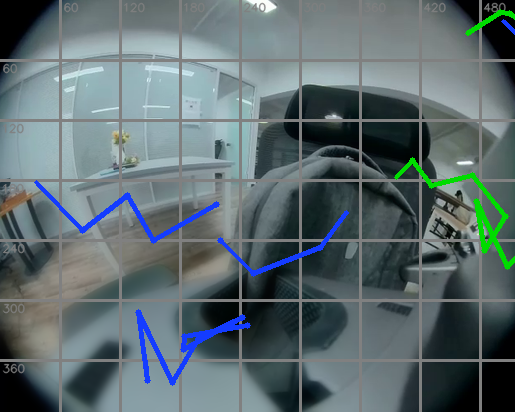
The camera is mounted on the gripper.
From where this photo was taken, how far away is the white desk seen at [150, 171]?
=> 0.53 metres
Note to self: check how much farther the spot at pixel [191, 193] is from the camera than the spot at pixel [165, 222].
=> 0.72 metres
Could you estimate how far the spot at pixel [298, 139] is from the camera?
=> 0.30 metres
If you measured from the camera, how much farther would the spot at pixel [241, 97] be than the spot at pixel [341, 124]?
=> 2.08 metres
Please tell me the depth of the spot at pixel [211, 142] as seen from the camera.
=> 2.04 metres
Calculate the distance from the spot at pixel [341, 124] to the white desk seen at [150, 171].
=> 0.81 metres
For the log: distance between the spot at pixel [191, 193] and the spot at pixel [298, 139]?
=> 2.20 metres
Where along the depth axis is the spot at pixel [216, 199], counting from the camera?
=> 2.20 metres
